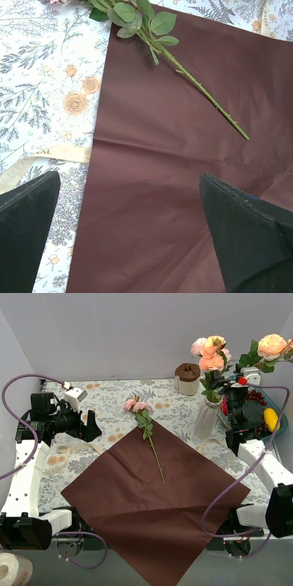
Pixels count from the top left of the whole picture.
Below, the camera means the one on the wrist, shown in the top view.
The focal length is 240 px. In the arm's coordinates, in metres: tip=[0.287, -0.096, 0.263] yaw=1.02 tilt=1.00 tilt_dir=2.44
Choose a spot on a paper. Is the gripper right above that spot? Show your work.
Paper: pixel (184, 122)
Spot straight below the gripper: (97, 175)
Gap right in the image ≈ 0.151 m
Gap up in the image ≈ 0.093 m
Image right, in the arm's axes = (cos(yaw), sin(yaw)) = (cos(1.02), sin(1.02)) = (0.523, 0.852)
Image up, in the arm's axes = (-sin(yaw), cos(yaw)) = (-0.852, 0.523)
Move = gap right × image right + gap up × image up = 0.151 × (0.523, 0.852) + 0.093 × (-0.852, 0.523) = (0.000, 0.177) m
Target = tip + move = (0.287, -0.096) + (0.000, 0.177) = (0.287, 0.081) m
Length of the move = √(0.000² + 0.177²) = 0.177 m
Lined up (within 0.02 m)? 0.177 ≥ 0.02, so no
